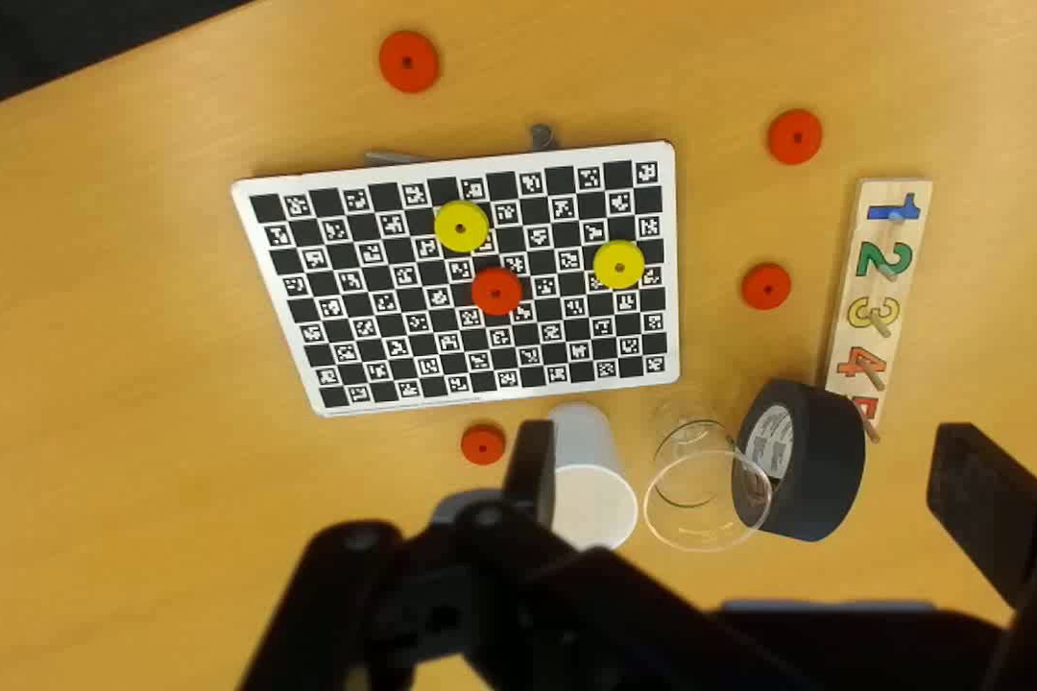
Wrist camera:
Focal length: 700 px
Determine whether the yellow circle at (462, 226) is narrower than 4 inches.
Yep
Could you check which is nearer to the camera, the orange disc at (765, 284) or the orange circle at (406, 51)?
The orange circle
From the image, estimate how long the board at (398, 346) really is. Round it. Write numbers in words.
Twelve inches
